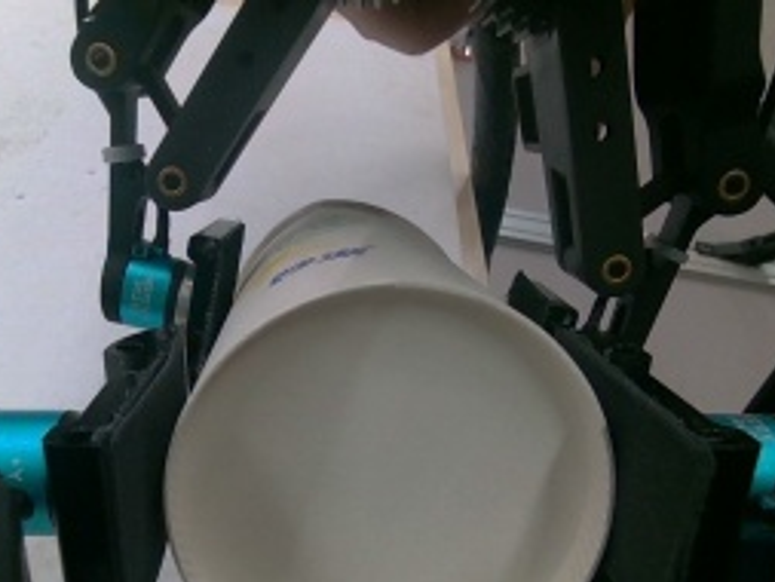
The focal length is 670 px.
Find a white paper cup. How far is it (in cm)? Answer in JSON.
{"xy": [387, 473], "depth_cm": 7.9}
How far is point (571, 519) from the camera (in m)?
0.080
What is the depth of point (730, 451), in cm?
6.8
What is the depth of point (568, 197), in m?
0.121
